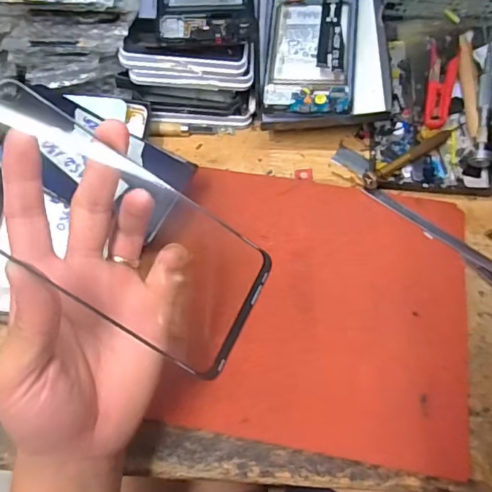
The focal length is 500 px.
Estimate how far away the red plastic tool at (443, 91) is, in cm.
43.1
